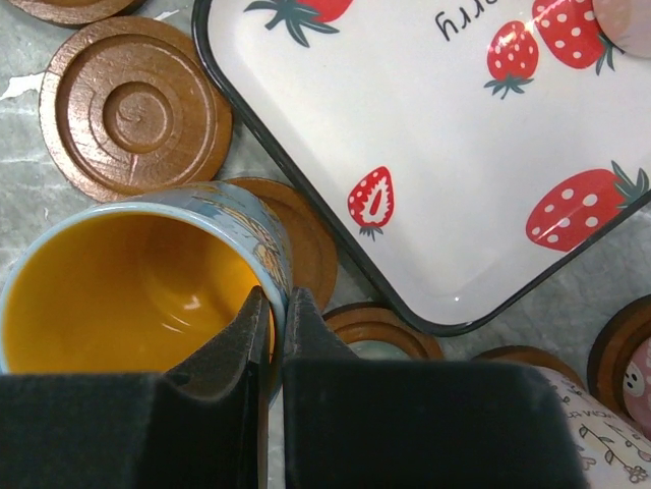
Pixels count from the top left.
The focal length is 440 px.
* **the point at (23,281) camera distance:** 12.1 centimetres
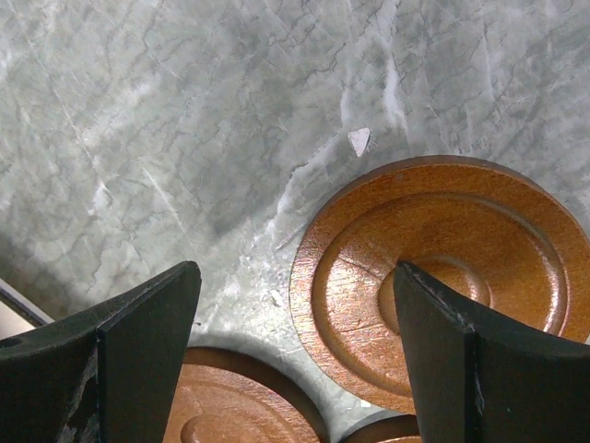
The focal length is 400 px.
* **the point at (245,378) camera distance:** 17.7 centimetres
